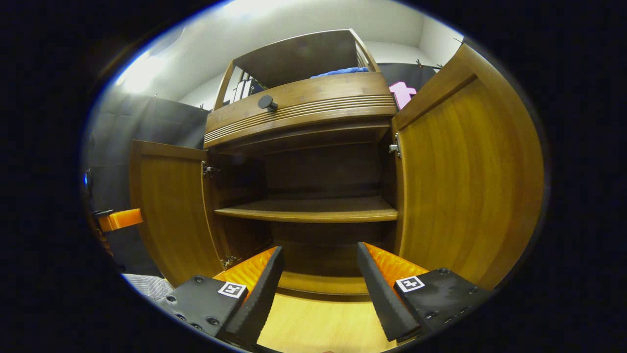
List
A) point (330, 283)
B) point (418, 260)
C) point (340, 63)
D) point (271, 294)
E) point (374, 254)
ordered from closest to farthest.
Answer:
point (271, 294), point (374, 254), point (418, 260), point (330, 283), point (340, 63)

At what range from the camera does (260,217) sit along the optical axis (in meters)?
0.387

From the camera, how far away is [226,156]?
513 mm

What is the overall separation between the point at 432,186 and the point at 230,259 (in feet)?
2.114

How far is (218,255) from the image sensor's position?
41.0 centimetres

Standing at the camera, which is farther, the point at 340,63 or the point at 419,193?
the point at 340,63

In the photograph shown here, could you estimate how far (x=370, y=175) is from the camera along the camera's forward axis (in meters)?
0.653

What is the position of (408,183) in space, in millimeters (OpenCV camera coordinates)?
(171, 6, 250)

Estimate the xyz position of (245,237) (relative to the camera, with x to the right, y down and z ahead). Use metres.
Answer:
(-0.289, 0.270, 0.574)

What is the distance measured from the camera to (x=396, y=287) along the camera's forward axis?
0.062m

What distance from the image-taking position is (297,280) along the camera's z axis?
18.15 inches

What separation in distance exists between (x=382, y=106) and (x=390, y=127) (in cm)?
5.6

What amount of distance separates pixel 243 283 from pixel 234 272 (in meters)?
0.018

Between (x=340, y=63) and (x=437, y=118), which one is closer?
(x=437, y=118)

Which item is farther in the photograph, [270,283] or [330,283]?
[330,283]

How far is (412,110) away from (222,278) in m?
0.301

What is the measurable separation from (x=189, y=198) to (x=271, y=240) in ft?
1.753

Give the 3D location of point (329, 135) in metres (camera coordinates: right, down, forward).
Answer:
(0.039, -0.131, 0.383)

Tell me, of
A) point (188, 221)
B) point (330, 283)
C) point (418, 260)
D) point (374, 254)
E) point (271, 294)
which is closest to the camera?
point (271, 294)

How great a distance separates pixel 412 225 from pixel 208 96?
2078mm

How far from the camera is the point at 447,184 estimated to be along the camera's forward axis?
0.413 feet

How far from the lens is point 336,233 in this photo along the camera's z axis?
72.4 centimetres

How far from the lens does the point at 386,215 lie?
309mm
